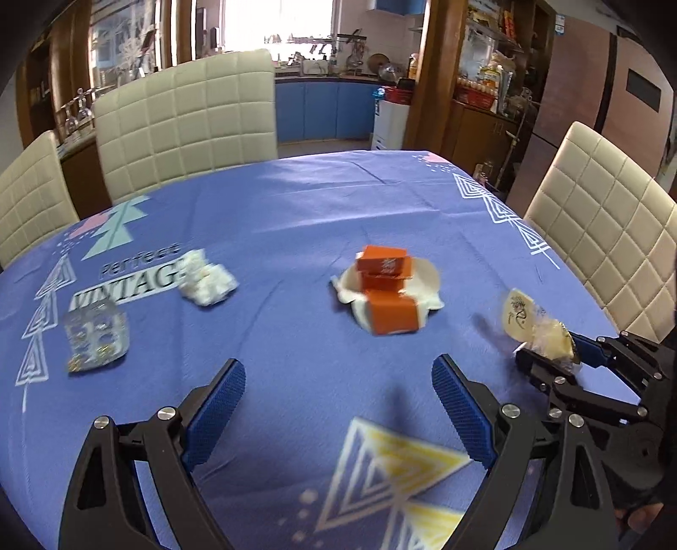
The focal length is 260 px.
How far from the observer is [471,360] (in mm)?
159

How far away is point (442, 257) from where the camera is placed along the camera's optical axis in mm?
226

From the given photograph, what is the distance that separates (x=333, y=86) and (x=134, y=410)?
9.915 ft

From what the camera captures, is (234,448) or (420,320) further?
(420,320)

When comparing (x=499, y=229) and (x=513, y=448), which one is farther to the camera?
(x=499, y=229)

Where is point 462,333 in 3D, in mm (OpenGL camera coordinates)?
(91, -33, -173)

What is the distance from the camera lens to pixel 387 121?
5.342ft

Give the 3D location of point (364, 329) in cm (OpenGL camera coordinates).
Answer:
(1.8, -2.8, -17.2)

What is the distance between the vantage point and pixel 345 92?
7.341ft

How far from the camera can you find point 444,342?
168mm

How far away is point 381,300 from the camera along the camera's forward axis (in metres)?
0.166

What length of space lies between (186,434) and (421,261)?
0.579 ft

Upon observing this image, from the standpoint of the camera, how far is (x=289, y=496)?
0.332 feet

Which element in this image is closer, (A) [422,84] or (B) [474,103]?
(B) [474,103]

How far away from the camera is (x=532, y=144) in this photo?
3.562 feet

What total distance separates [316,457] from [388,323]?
9.5 centimetres

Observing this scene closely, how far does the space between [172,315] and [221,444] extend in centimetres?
10.4

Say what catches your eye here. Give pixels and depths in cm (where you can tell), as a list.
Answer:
- crumpled white tissue [205, 279]: 16.5 cm
- clear plastic blister tray [95, 334]
- blue patterned tablecloth [317, 212]: 25.9 cm
- wrapper [529, 322]: 13.9 cm
